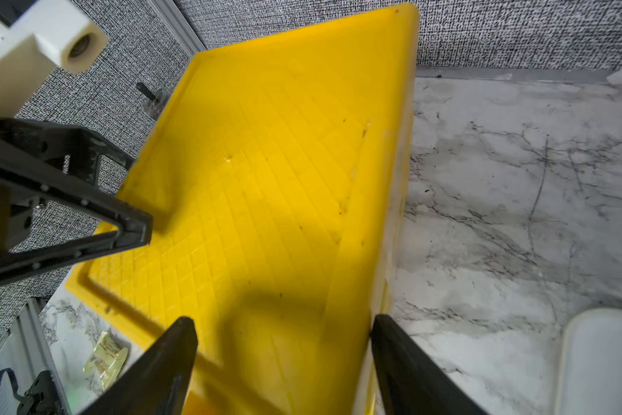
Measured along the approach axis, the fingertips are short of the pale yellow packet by 16.5 centimetres.
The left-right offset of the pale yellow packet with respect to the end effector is 28.2 centimetres to the left.
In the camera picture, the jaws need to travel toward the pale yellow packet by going down.
